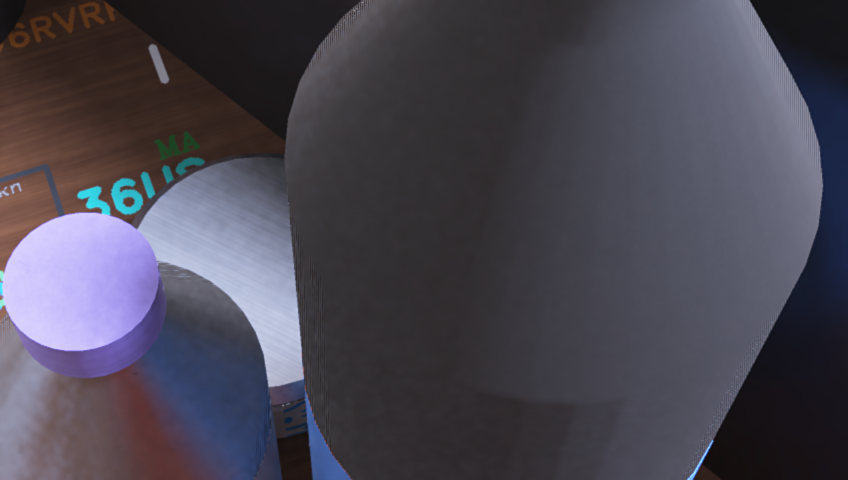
The range from the camera to the bottle seen at column 126, row 365 is 311 mm.
Measured from the camera, the point at column 334, row 469 is 321 mm away.
From the lens, the point at column 191, row 34 is about 522 mm away.
Along the camera's viewing axis, the point at column 327, row 22 is 447 mm out.
From where the picture was taken, the point at column 714, row 469 is about 477 mm away.
The distance between the lens and the point at column 576, row 85 is 208 mm.
